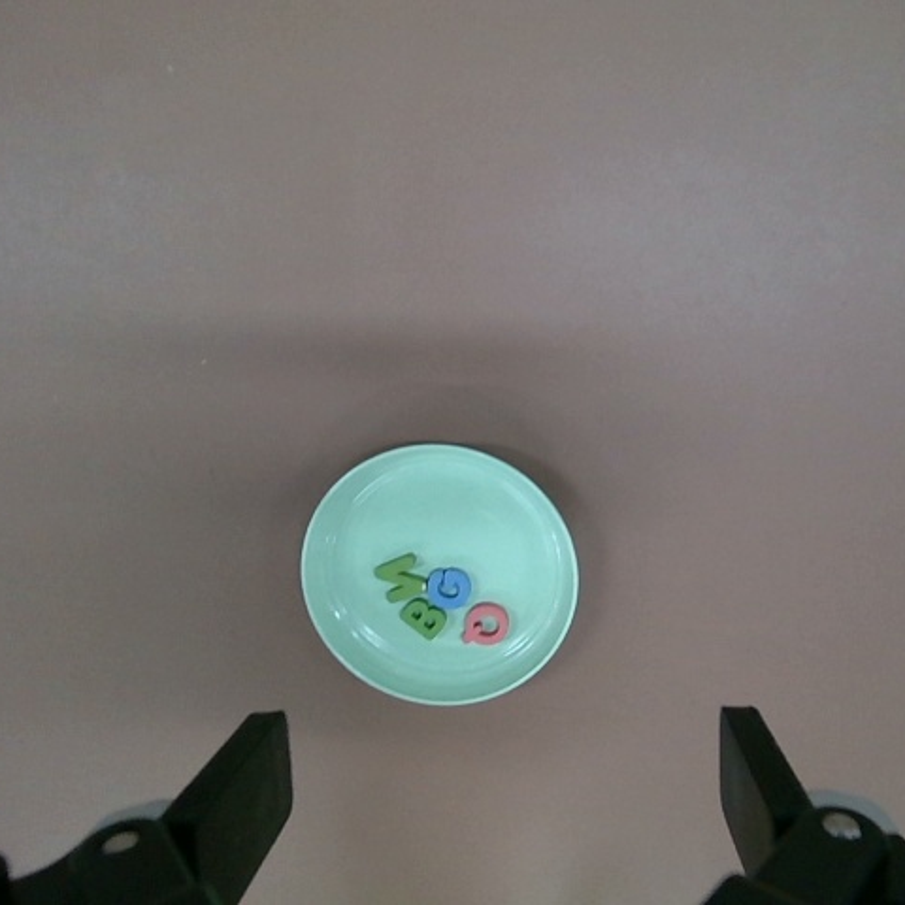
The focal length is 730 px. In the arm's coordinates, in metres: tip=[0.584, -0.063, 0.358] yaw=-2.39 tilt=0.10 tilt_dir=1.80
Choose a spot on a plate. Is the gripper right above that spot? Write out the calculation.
Plate: pixel (438, 557)
Going straight down, the gripper lands at: (559, 434)
Error right in the image ≈ -0.090 m
Error up in the image ≈ -0.091 m
Image right, in the arm's axes = (cos(yaw), sin(yaw)) = (cos(-2.39), sin(-2.39)) = (-0.731, -0.683)
Image up, in the arm's axes = (-sin(yaw), cos(yaw)) = (0.683, -0.731)
Move = error right × image right + error up × image up = -0.090 × (-0.731, -0.683) + (-0.091) × (0.683, -0.731) = (0.004, 0.128) m
Goal = tip + move = (0.584, -0.063) + (0.004, 0.128) = (0.588, 0.065) m
Length of the move = √(0.004² + 0.128²) = 0.128 m
Lined up (within 0.02 m)? 0.128 ≥ 0.02, so no
